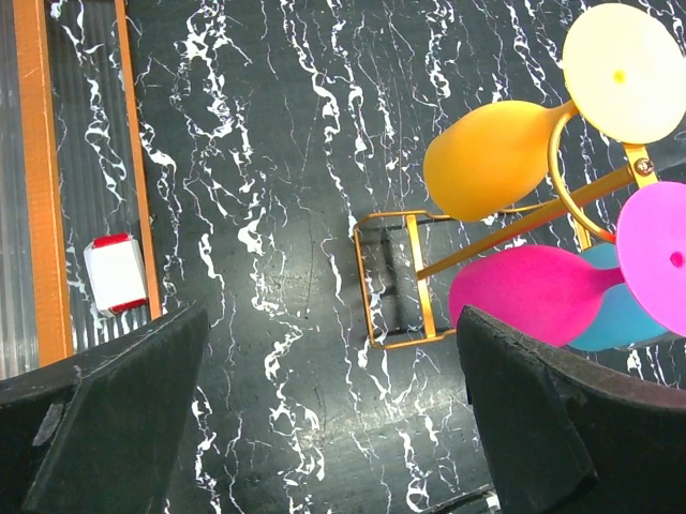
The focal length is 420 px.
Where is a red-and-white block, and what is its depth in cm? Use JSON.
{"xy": [113, 257], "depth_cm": 43.9}
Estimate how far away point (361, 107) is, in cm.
55.7
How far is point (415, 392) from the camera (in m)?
0.50
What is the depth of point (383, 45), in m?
0.58
